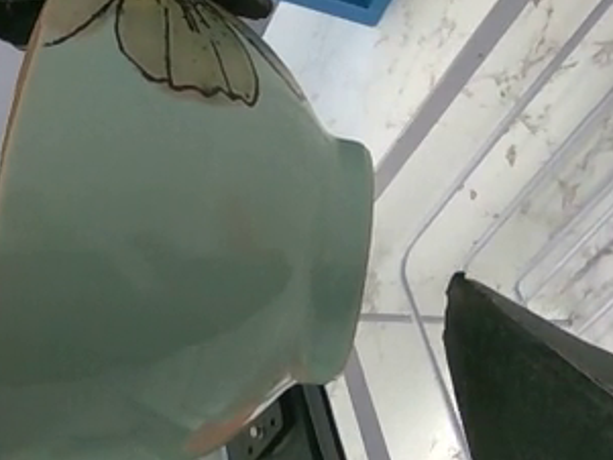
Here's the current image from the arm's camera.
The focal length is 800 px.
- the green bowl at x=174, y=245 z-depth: 5 in
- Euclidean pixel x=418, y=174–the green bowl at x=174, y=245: 15 in
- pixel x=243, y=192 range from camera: 5 in
